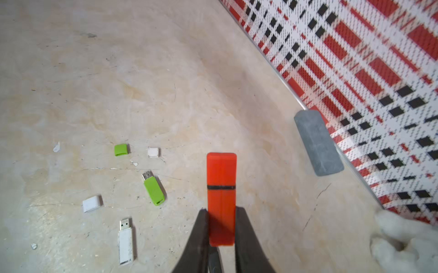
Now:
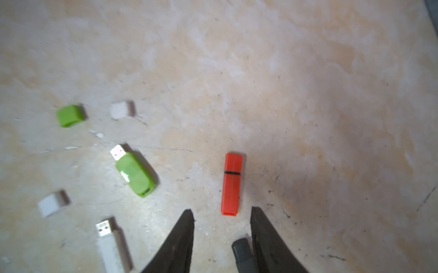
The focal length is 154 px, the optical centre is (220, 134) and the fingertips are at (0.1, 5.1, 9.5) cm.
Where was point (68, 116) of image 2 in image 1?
[122, 150]
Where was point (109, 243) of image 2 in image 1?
[127, 234]
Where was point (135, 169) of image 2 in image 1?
[155, 187]
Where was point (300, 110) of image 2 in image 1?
[247, 168]
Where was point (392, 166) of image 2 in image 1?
[290, 205]
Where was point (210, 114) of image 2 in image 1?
[202, 163]
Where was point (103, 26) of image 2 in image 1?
[152, 107]
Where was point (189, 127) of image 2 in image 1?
[189, 168]
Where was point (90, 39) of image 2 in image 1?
[143, 112]
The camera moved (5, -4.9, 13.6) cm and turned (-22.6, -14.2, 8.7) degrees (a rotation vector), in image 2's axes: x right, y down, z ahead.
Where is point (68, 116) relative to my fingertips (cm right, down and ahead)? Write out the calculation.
Same point in image 1: (122, 150)
Lens distortion: small
Corrected for the turn = (122, 150) rotated by (22.6, 14.2, -8.7) degrees = (167, 100)
Shift in x = 167 - 68 = 99 px
Pixels from centre = 167 - 220 = -53 px
Depth = (focal length × move right - pixels from centre × move ahead) / shift = (154 × 5 - (-53) × 13.6) / 99 = (770 - (-720.8)) / 99 = 1490.8 / 99 = 15.1 cm
Right of the camera ≈ -15.0 cm
Down from the camera ≈ -1.6 cm
From the fingertips = (right, down, depth) - fingertips = (-15.0, -1.6, 15.1) - (0.1, 5.1, 9.5) = (-15.1, -6.7, 5.6) cm
Between the fingers? no
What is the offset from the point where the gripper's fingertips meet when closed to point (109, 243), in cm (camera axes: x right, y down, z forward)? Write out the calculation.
Same point in image 1: (127, 234)
Lens distortion: small
Corrected for the turn = (127, 234) rotated by (22.6, 14.2, -8.7) degrees = (191, 164)
Shift in x = 191 - 109 = 82 px
Pixels from centre = 191 - 220 = -29 px
Depth = (focal length × move right - pixels from centre × move ahead) / shift = (154 × 5 - (-29) × 13.6) / 82 = (770 - (-394.4)) / 82 = 1164.4 / 82 = 14.2 cm
Right of the camera ≈ -10.4 cm
Down from the camera ≈ 9.5 cm
From the fingertips = (right, down, depth) - fingertips = (-10.4, 9.5, 14.2) - (0.1, 5.1, 9.5) = (-10.5, 4.4, 4.7) cm
Between the fingers? no
